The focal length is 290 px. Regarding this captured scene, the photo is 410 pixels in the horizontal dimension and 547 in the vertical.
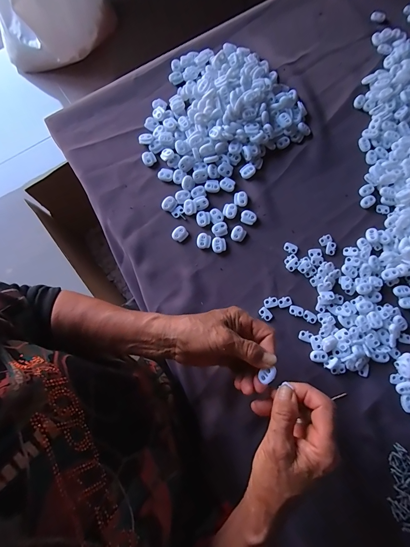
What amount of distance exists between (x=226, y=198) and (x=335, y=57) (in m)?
0.31

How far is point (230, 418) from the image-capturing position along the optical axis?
14.20 inches

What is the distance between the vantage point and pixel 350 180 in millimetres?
422

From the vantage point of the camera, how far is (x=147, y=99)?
1.471 feet

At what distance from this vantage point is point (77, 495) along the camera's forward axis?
0.19 m

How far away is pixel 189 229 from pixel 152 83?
0.25 m

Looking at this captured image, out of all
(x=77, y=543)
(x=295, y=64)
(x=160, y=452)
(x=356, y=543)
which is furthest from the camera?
(x=295, y=64)

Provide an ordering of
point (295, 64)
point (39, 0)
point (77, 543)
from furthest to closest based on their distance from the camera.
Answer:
point (39, 0)
point (295, 64)
point (77, 543)

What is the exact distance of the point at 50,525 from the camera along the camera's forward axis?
6.63 inches

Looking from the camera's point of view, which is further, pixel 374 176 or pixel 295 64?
pixel 295 64

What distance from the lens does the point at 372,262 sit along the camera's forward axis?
0.39m

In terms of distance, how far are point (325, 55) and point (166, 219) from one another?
14.92 inches

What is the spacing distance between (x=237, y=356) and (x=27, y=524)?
0.606 feet

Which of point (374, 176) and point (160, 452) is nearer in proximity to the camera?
point (160, 452)

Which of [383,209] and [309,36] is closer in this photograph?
[383,209]

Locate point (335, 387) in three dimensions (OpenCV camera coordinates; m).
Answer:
(0.167, 0.146, 0.366)

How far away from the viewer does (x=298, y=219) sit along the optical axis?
1.354 feet

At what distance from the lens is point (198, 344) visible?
278 mm

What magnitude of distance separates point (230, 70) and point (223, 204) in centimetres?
20.6

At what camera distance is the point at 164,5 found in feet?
4.13

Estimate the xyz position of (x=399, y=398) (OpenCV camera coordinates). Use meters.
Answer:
(0.249, 0.160, 0.365)

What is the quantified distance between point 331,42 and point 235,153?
0.876 ft

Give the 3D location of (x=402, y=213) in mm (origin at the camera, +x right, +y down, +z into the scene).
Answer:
(277, -84, 400)
